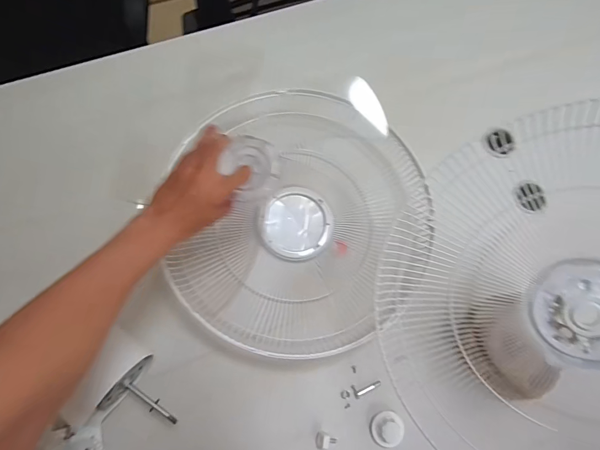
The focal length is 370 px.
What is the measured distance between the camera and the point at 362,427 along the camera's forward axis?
0.590m

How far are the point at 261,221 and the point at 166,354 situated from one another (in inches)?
10.39

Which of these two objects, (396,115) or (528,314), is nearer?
(528,314)

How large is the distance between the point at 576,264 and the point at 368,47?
54.5 centimetres

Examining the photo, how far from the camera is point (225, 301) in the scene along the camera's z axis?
0.611 meters

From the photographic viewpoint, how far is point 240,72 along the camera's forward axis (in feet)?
2.274

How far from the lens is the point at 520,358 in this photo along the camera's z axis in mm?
585

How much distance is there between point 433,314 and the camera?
0.487 meters

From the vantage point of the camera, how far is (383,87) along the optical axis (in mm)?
742

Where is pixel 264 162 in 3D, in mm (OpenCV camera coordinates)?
(-46, -80, 478)

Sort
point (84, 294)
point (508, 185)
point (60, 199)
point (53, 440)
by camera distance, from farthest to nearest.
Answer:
point (60, 199), point (508, 185), point (53, 440), point (84, 294)

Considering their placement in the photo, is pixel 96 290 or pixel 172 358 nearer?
pixel 96 290

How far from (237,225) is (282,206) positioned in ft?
0.285

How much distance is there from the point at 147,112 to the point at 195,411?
1.576 feet

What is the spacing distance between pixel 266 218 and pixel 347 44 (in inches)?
15.53

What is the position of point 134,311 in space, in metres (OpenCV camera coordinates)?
(-0.259, 0.136, 0.585)

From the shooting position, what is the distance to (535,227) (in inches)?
25.82

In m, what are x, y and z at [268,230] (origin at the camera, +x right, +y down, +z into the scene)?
(-0.056, 0.010, 0.657)

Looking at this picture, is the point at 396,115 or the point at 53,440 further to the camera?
the point at 396,115

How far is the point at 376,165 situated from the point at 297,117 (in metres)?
0.168

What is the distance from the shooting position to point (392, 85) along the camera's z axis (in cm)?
74.1

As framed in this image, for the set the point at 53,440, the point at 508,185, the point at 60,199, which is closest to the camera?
the point at 53,440

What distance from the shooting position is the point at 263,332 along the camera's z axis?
60.0 centimetres
